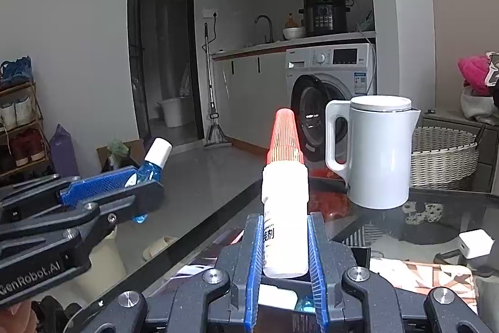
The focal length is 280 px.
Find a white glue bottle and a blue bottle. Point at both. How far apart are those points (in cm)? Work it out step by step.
White glue bottle: at (285, 229), depth ≈ 10.5 cm
Blue bottle: at (154, 162), depth ≈ 16.8 cm
Gap in the image plane ≈ 8.8 cm
Depth gap = 16.8 − 10.5 = 6.3 cm
Total distance = √(gap in the image plane² + depth gap²) = √(8.8² + 6.3²) = 10.8 cm
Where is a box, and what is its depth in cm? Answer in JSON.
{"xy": [307, 323], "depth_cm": 24.0}
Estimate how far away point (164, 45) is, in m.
3.019
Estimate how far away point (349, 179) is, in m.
0.605
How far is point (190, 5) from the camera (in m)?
2.319
